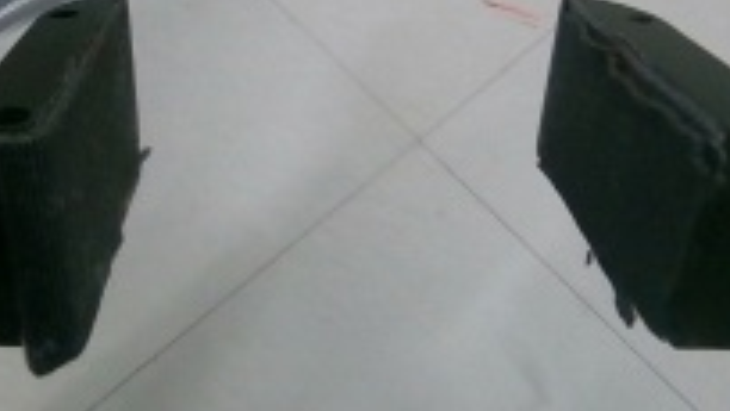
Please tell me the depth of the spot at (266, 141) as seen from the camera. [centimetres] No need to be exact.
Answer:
16 centimetres
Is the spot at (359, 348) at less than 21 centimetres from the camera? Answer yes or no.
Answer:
Yes
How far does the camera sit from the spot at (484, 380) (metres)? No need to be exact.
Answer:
0.14 metres
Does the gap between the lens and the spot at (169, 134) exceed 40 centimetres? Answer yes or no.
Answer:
No
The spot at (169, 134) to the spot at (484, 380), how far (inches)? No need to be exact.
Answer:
3 inches
